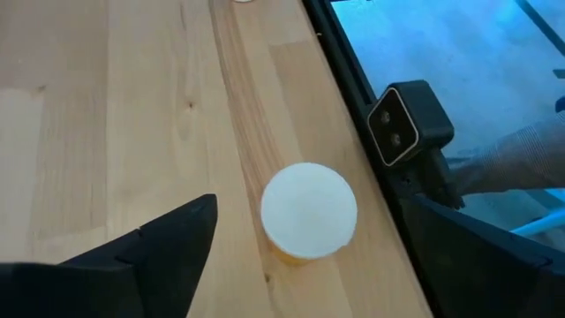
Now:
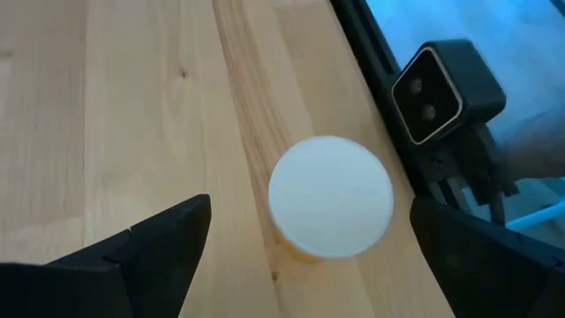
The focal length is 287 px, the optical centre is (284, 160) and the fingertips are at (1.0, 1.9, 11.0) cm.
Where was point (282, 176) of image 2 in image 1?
[272, 195]
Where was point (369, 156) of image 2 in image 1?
[339, 179]
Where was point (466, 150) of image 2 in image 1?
[426, 171]
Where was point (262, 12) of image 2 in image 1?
[258, 49]
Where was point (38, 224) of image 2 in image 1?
[68, 233]
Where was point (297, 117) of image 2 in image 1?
[287, 142]
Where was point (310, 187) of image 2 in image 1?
[294, 205]
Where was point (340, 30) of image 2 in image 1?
[326, 64]
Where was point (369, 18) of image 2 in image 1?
[351, 56]
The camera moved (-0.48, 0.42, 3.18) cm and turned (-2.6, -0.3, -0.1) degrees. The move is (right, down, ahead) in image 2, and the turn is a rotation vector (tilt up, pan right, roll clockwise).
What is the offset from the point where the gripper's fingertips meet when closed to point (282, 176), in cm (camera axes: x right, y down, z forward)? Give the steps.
Match in image 1: (272, 195)
Lens distortion: small
Corrected for the turn = (272, 195) rotated by (2.6, 0.3, 0.1) degrees = (274, 182)
Parallax in x = 274 - 282 = -8 px, too small to triangulate
Depth by eye ≈ 11.2 cm
Right of the camera = (x - centre x) · depth / focal length = (282 - 284) · 11.2 / 287 = -0.1 cm
Down from the camera = (y - centre y) · depth / focal length = (176 - 160) · 11.2 / 287 = 0.6 cm
From the fingertips = (right, down, depth) - fingertips = (-0.1, 0.6, 11.2) - (1.0, 1.9, 11.0) = (-1.1, -1.3, 0.2) cm
Between the fingers? maybe
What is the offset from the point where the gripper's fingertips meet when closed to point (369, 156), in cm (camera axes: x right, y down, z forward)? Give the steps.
Match in image 1: (339, 179)
Lens distortion: small
Corrected for the turn = (339, 179) rotated by (2.6, 0.3, 0.1) degrees = (340, 166)
Parallax in x = 340 - 369 = -29 px
Pixels from centre = 340 - 284 = 56 px
Depth = (focal length · move right - pixels from centre · move ahead) / parallax = (287 · (-0.48) - 56 · 3.18) / (-29) = (-137.76 - 178.08) / (-29) = -315.84 / (-29) = 10.9 cm
Right of the camera = (x - centre x) · depth / focal length = (369 - 284) · 10.9 / 287 = 3.2 cm
Down from the camera = (y - centre y) · depth / focal length = (156 - 160) · 10.9 / 287 = -0.2 cm
From the fingertips = (right, down, depth) - fingertips = (3.2, -0.2, 10.9) - (1.0, 1.9, 11.0) = (2.2, -2.1, -0.1) cm
Between the fingers? no
